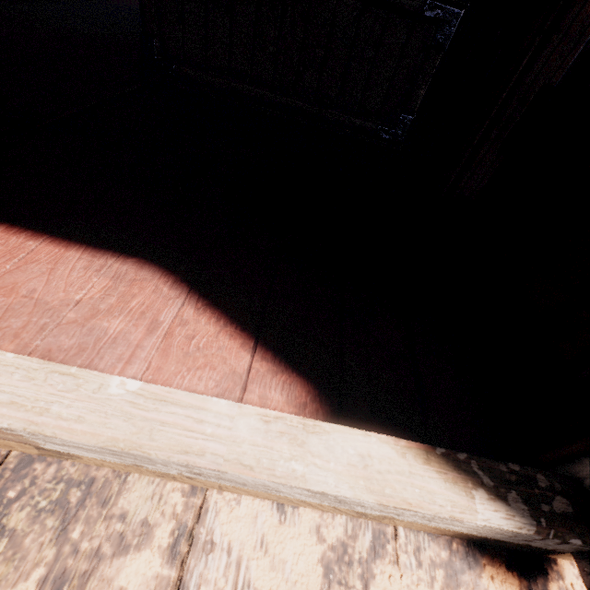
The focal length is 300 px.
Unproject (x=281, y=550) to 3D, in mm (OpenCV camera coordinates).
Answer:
(-28, 535, 617)

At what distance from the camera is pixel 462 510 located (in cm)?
56

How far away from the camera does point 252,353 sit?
0.80 metres

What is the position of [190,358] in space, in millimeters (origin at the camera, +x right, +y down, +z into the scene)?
(-267, 161, 754)

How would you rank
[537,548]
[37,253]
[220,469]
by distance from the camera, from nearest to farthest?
[220,469]
[537,548]
[37,253]

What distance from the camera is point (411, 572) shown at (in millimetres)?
641

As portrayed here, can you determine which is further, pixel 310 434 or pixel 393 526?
pixel 393 526

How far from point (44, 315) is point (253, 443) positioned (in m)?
0.63

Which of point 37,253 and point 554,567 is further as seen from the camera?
point 37,253

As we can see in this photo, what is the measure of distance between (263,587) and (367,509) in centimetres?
25

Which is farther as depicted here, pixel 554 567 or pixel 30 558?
pixel 554 567

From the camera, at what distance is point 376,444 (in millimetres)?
610

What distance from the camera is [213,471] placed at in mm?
541

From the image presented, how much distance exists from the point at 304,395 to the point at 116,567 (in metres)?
0.48

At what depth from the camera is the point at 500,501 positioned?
0.59 m

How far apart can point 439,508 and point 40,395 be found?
0.77 m

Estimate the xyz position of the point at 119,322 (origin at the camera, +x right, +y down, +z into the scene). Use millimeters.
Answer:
(-464, 72, 779)

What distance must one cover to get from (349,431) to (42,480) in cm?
65

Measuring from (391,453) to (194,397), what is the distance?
42 cm

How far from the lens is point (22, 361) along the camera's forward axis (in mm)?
570

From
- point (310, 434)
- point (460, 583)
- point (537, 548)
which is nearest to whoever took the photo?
point (310, 434)

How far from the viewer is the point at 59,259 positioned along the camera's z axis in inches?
34.6

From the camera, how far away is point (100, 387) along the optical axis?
0.57 meters
